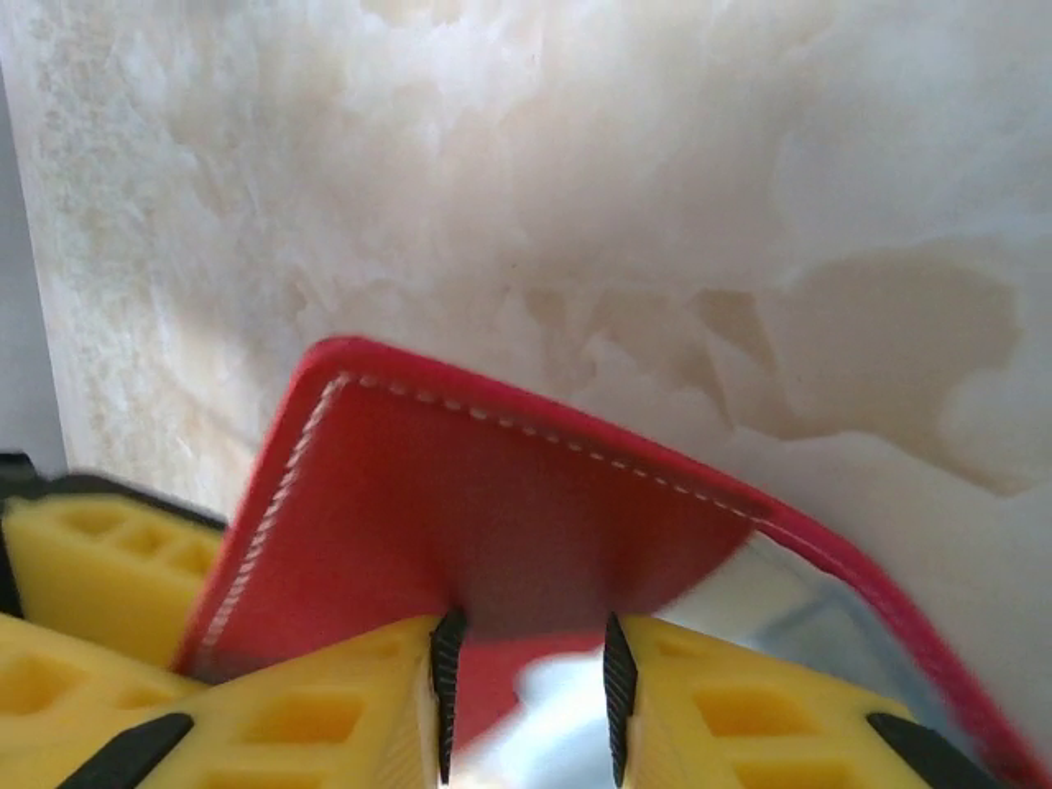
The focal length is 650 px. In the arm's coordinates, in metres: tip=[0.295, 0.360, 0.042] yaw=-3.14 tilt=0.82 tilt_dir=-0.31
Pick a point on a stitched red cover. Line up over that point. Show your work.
Stitched red cover: at (477, 510)
Going straight down, the gripper lands at: (553, 632)
Gap right in the image: about 0.000 m
Gap up in the image: about 0.023 m
Image right, in the arm's axes = (cos(yaw), sin(yaw)) = (cos(-3.14), sin(-3.14)) = (-1.000, -0.002)
Image up, in the arm's axes = (-sin(yaw), cos(yaw)) = (0.002, -1.000)
Move = gap right * image right + gap up * image up = 0.000 * (-1.000, -0.002) + 0.023 * (0.002, -1.000) = (0.000, -0.023) m
New position = tip + move = (0.295, 0.360) + (0.000, -0.023) = (0.295, 0.337) m
Length of the move = sqrt(0.000^2 + (-0.023)^2) = 0.023 m
Already lined up (within 0.02 m)? 0.023 >= 0.02, so no
